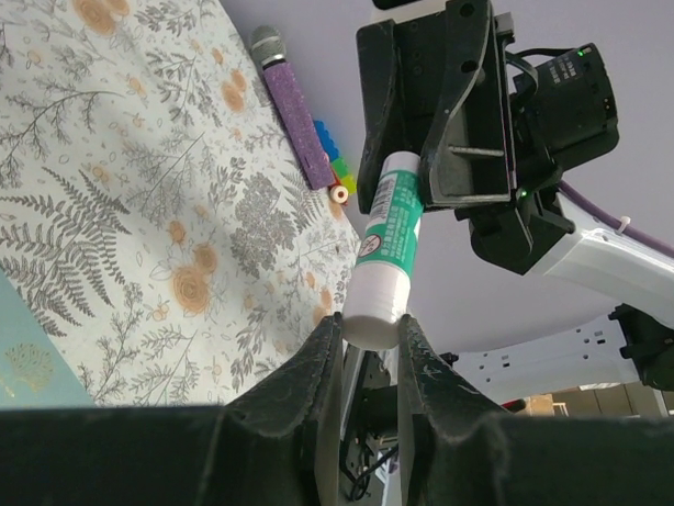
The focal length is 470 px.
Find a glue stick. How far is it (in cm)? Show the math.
Position in the image: (379, 284)
Opposite edges: (362, 245), (414, 256)
Apparent size = sqrt((414 - 362)^2 + (256 - 245)^2) = 53 px
Real size: about 1.8 cm
Distance from the camera = focal length * real size / apparent size = 470 * 1.8 / 53 = 16.0 cm
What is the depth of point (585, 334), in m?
0.512
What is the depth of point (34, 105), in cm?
34.5
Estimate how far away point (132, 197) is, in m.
0.403
